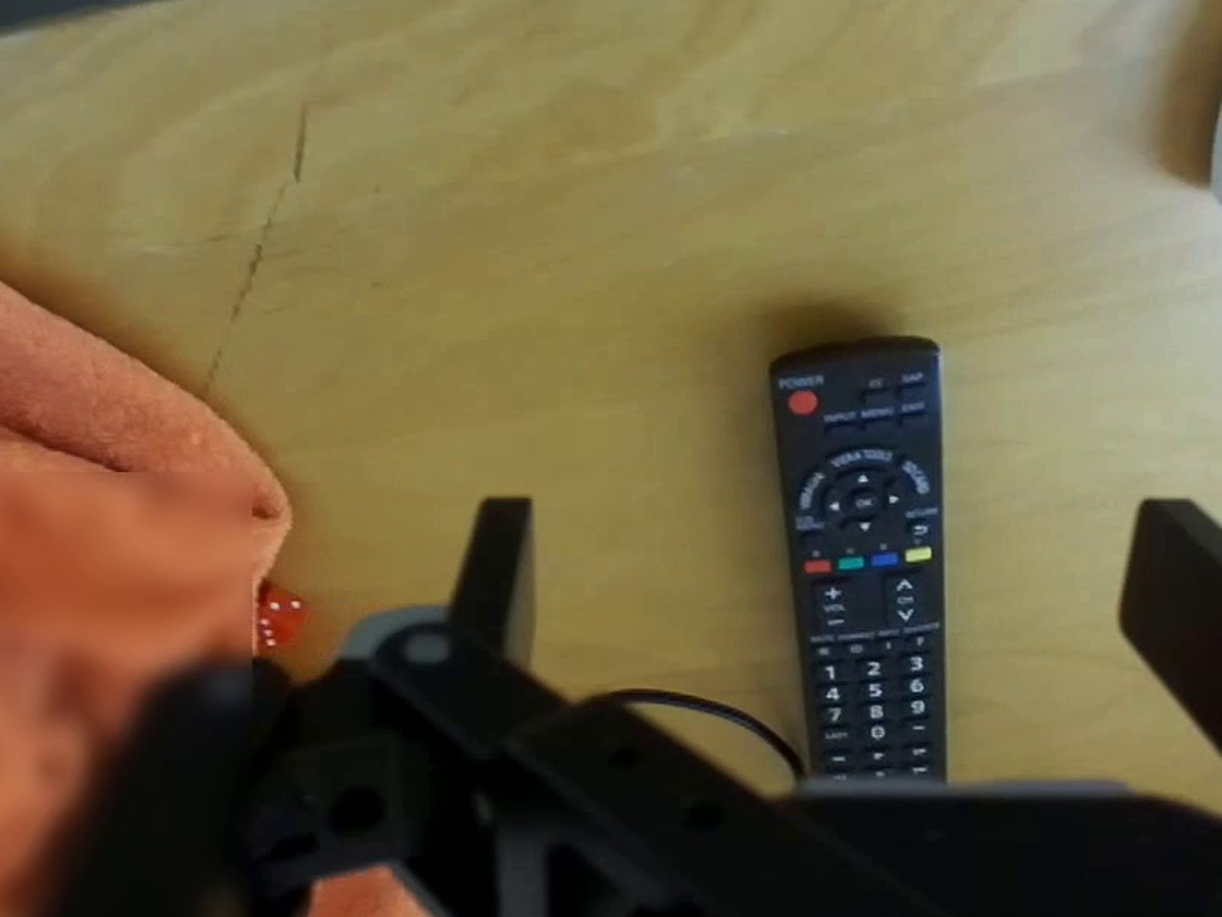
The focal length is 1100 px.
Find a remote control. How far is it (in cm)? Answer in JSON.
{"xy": [852, 390], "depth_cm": 32.2}
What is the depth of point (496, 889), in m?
0.10
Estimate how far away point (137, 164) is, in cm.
31.6
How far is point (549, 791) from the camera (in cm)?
8.8
